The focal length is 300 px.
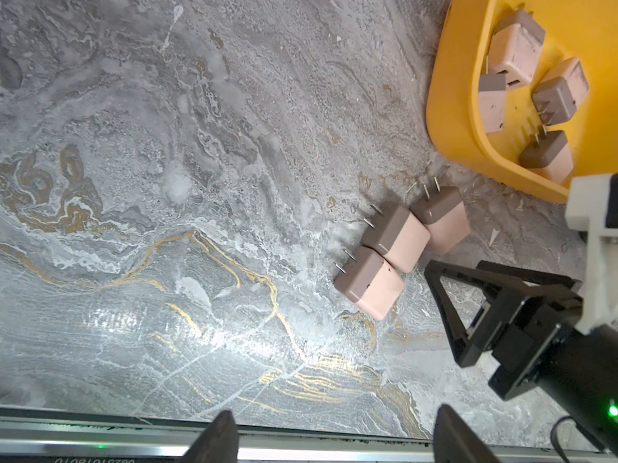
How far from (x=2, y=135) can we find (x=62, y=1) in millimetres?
75

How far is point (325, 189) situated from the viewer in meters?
0.238

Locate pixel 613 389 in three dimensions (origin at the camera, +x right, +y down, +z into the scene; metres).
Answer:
(0.172, 0.083, 0.148)

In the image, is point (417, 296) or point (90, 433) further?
point (417, 296)

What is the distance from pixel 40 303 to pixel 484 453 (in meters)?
0.233

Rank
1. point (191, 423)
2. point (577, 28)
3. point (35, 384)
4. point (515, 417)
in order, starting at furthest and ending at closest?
point (515, 417) → point (577, 28) → point (191, 423) → point (35, 384)

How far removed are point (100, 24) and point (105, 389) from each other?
0.207 metres

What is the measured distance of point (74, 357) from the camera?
0.642 ft

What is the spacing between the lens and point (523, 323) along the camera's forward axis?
6.97 inches

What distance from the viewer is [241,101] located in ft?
0.698

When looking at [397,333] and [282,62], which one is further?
[397,333]

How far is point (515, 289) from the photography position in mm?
177

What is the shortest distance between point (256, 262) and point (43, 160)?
131 millimetres

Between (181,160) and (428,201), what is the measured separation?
19.2 centimetres

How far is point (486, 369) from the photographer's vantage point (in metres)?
0.317

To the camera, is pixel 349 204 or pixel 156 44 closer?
pixel 156 44

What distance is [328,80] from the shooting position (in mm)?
230

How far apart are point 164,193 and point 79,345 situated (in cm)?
10.2

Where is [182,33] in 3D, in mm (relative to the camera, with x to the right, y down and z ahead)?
(-76, -113, 199)

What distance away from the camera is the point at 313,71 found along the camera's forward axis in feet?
0.742

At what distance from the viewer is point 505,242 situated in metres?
0.307

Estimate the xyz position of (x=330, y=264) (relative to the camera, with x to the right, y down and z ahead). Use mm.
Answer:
(19, 26, 245)

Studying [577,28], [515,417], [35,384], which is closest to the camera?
[35,384]
